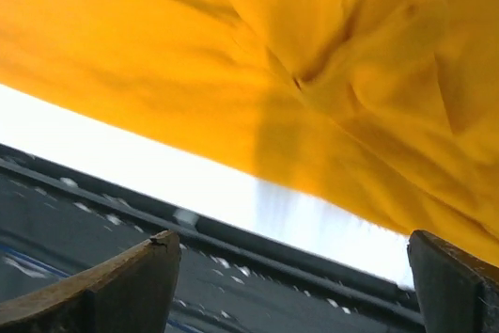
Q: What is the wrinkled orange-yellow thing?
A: A piece of cloth
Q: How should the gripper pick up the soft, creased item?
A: Pinch a raised fold and lift gently
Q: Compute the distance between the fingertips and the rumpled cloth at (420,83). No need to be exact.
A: I'd put it at 4in.
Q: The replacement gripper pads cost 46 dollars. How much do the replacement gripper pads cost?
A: 46 dollars
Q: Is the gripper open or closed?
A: Open
